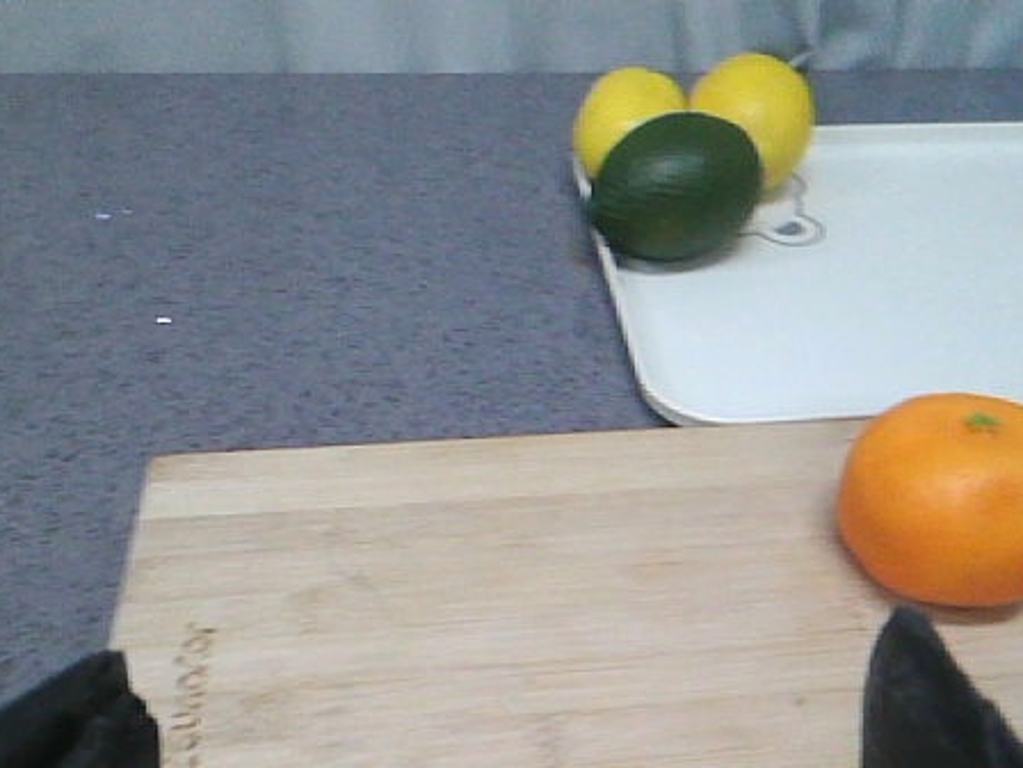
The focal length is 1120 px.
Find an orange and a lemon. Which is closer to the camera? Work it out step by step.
Orange: pixel (960, 504), depth: about 33.7 cm
Lemon: pixel (752, 90), depth: about 56.3 cm
Comparison: 33.7 < 56.3
Closer to the camera: orange
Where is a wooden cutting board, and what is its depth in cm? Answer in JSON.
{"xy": [508, 702], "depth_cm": 32.9}
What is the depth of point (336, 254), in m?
0.544
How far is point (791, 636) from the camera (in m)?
0.355
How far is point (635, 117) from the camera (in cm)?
55.6
